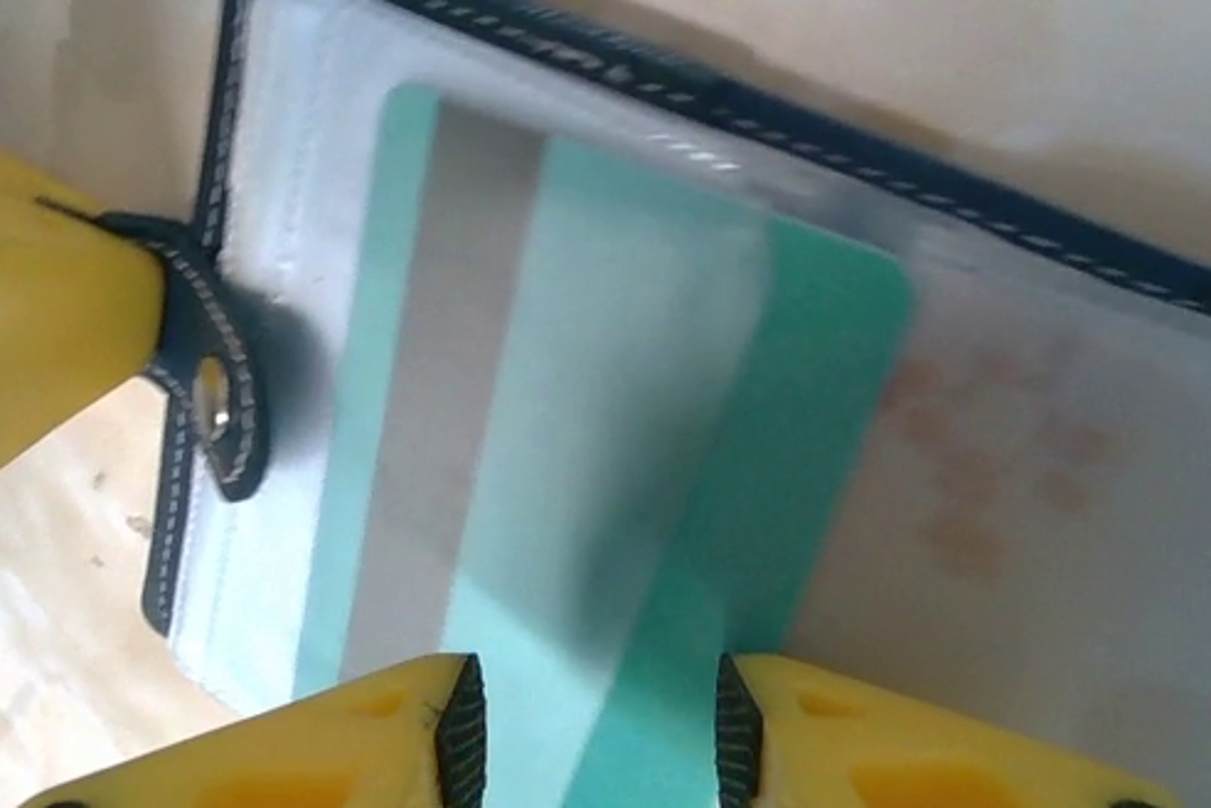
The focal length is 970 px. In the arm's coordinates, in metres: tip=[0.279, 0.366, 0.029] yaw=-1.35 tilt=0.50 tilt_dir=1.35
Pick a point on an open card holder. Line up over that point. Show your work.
Open card holder: at (1089, 474)
Where the gripper would land: (639, 655)
Offset right in the picture ≈ 0.039 m
Offset up in the picture ≈ 0.025 m
Picture right, in the arm's axes = (cos(yaw), sin(yaw)) = (cos(-1.35), sin(-1.35)) = (0.219, -0.976)
Picture up, in the arm's axes = (-sin(yaw), cos(yaw)) = (0.976, 0.219)
Move = offset right * picture right + offset up * picture up = 0.039 * (0.219, -0.976) + 0.025 * (0.976, 0.219) = (0.033, -0.033) m
Goal = tip + move = (0.279, 0.366) + (0.033, -0.033) = (0.312, 0.333) m
Length of the move = sqrt(0.033^2 + (-0.033)^2) = 0.047 m
Already lined up (within 0.02 m)? 0.047 >= 0.02, so no
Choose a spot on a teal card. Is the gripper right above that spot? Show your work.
Teal card: at (596, 523)
Where the gripper would land: (639, 655)
Offset right in the picture ≈ -0.005 m
Offset up in the picture ≈ 0.014 m
Picture right, in the arm's axes = (cos(yaw), sin(yaw)) = (cos(-1.35), sin(-1.35)) = (0.219, -0.976)
Picture up, in the arm's axes = (-sin(yaw), cos(yaw)) = (0.976, 0.219)
Move = offset right * picture right + offset up * picture up = -0.005 * (0.219, -0.976) + 0.014 * (0.976, 0.219) = (0.013, 0.008) m
Goal = tip + move = (0.279, 0.366) + (0.013, 0.008) = (0.292, 0.374) m
Length of the move = sqrt(0.013^2 + 0.008^2) = 0.015 m
Lined up (within 0.02 m)? 0.015 < 0.02, so yes
